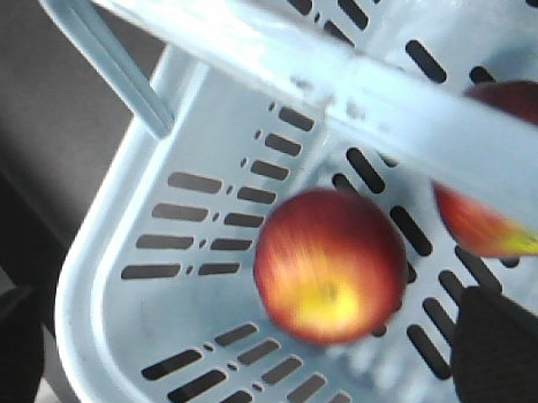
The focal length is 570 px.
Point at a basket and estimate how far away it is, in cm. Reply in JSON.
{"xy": [176, 359], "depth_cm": 27.8}
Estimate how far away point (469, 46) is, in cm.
33.4
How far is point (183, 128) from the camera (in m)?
0.245
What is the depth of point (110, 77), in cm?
19.6
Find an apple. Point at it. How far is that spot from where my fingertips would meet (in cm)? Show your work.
Where the fingertips would meet: at (258, 330), depth: about 12.0 cm
Apple: at (331, 256), depth: about 26.8 cm
Forward = object depth - fingertip depth = 26.8 - 12.0 = 14.8 cm
Right of the fingertips: about 3.4 cm
Down from the fingertips: about 0.2 cm
Distance = sqrt(forward^2 + right^2 + down^2) = sqrt(14.8^2 + 3.4^2 + 0.2^2) = 15.2 cm
